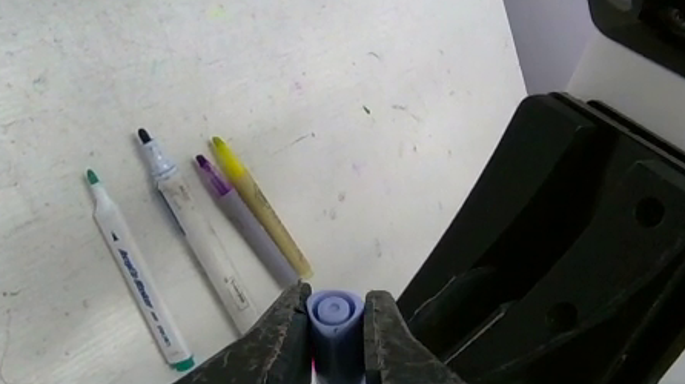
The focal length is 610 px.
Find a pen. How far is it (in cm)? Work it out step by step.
Position in the image: (235, 171)
Edge pixels: (212, 138), (309, 276)
Size in pixels = sqrt((309 - 212)^2 + (276 - 138)^2) = 169 px
Physical size ≈ 10.5 cm
Depth = focal length * physical size / size in pixels = 610 * 10.5 / 169 = 37.9 cm
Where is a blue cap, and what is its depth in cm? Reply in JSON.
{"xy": [334, 309], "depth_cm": 12.8}
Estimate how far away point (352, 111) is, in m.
0.436
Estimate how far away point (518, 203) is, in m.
0.166
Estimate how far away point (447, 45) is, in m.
0.540
